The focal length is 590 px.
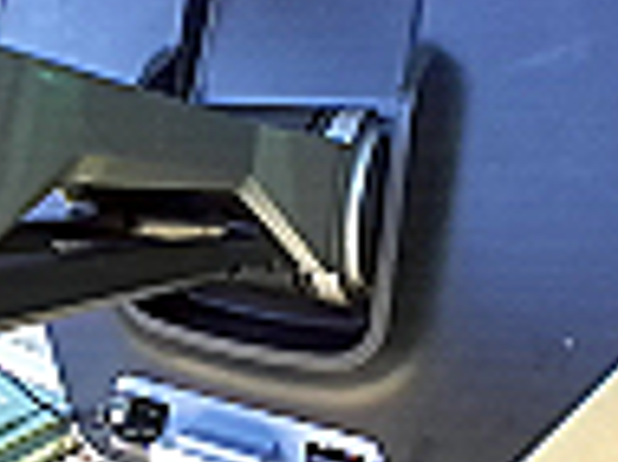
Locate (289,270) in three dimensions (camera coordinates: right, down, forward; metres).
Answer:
(-0.011, 0.021, 0.322)

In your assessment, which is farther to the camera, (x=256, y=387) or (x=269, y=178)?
(x=256, y=387)

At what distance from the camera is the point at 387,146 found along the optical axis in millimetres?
368

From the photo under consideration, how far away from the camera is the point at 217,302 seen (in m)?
0.461

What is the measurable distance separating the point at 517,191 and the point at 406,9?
149 mm

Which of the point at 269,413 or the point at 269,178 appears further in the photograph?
the point at 269,413

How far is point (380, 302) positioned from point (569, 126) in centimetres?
15.6

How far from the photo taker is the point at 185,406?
0.459 metres

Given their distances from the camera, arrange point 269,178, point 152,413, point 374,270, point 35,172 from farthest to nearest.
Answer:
point 152,413, point 374,270, point 269,178, point 35,172

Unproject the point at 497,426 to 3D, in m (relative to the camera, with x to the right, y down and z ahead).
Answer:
(0.116, 0.122, 0.380)

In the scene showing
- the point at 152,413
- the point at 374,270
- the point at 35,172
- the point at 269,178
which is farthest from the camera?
the point at 152,413

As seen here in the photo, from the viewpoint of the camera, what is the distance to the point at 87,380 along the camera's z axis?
50.0 cm

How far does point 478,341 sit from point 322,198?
14.5 cm

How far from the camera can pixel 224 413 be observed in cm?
44.5

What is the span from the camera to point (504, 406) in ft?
1.246

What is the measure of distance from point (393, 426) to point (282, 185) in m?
0.199

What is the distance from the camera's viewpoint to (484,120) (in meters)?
0.391

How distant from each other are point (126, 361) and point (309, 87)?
0.887ft

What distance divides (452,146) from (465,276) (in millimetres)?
84

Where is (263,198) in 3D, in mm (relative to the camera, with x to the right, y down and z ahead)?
(-22, -16, 281)

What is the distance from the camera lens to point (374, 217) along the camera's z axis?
1.196 ft

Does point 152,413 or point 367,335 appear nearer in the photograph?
point 367,335

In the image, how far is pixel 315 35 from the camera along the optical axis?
0.458m
